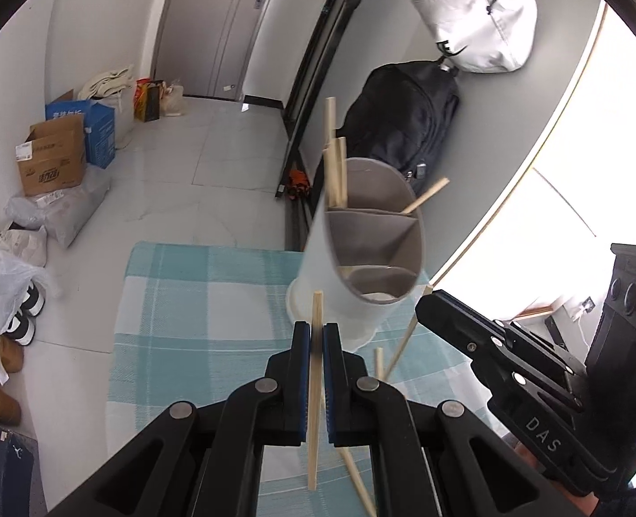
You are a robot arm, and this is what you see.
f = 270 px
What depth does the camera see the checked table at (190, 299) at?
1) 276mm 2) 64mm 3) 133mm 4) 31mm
1
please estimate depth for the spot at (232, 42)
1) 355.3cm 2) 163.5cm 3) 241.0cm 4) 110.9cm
2
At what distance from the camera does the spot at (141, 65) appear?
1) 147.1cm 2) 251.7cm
1
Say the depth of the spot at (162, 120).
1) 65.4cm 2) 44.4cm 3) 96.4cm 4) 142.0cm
4
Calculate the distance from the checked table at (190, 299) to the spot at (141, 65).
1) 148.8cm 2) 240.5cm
2
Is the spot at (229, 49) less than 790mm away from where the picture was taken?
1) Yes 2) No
2
